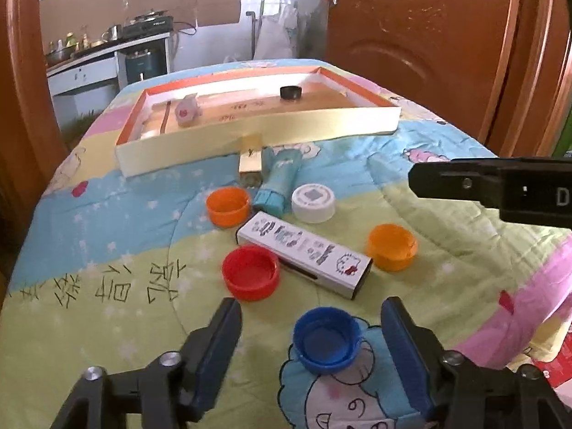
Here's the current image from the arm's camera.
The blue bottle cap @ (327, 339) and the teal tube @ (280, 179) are 12 cm apart.
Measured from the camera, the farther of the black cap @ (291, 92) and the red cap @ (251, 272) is the black cap.
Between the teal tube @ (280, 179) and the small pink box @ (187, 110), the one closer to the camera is the teal tube.
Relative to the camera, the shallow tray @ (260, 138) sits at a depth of 24 cm.
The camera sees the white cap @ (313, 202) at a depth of 18 cm.
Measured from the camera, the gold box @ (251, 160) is 21 cm away.
